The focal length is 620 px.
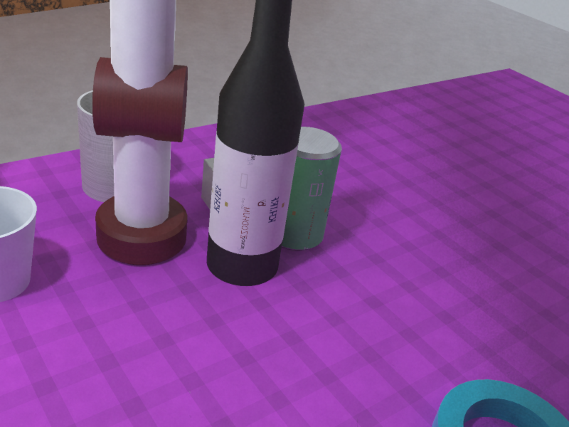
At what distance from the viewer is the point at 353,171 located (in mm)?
848

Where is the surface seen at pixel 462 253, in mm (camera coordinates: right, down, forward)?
(206, 46, 721)

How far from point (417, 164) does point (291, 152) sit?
1.243ft

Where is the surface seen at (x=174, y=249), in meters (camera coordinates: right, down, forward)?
(-0.113, 0.037, 0.638)

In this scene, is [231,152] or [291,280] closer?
[231,152]

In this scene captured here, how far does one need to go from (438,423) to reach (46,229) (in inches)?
17.10

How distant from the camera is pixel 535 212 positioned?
82.1 cm

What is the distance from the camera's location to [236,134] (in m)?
0.54

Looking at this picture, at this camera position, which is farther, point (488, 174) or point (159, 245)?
point (488, 174)

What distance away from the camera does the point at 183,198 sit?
740 millimetres

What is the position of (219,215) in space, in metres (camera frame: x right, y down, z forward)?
(-0.062, 0.002, 0.590)

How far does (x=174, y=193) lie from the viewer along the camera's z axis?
2.447ft

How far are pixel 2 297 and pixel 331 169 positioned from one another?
332mm

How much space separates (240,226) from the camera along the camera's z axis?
584mm

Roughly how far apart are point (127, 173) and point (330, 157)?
0.20m

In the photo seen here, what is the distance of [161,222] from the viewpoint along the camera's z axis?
2.075ft

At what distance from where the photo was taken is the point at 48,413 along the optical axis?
1.559 feet

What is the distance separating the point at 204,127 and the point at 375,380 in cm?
48.5

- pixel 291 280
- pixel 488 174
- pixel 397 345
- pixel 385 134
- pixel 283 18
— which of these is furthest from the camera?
pixel 385 134

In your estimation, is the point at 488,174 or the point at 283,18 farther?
the point at 488,174

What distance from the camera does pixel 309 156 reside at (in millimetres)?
615

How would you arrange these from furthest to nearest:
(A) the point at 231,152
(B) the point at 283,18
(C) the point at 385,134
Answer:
(C) the point at 385,134 > (A) the point at 231,152 > (B) the point at 283,18

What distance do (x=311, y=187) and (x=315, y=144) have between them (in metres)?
0.04
